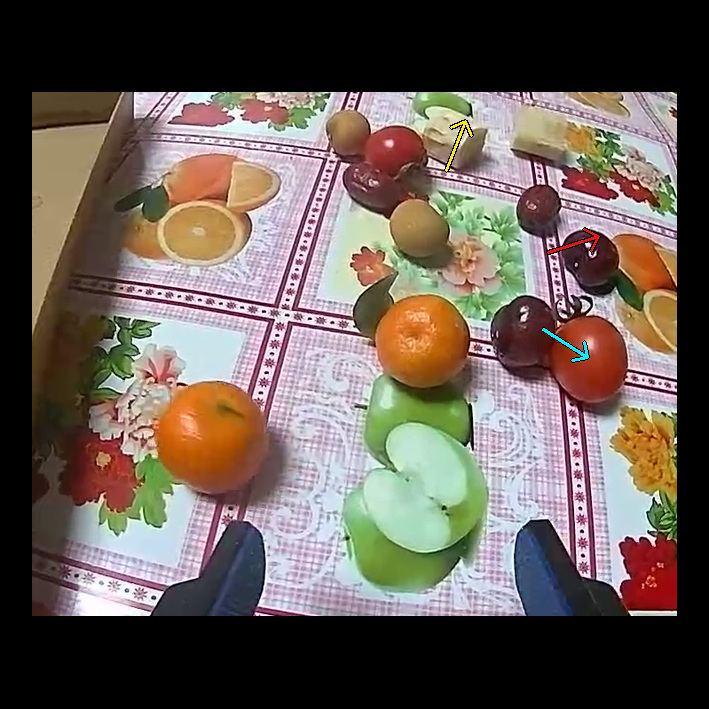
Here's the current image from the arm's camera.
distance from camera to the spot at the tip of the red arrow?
Approximately 9.6 in
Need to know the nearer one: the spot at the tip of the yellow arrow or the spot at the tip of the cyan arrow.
The spot at the tip of the cyan arrow
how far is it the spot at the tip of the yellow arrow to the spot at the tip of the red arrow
Approximately 4.0 in
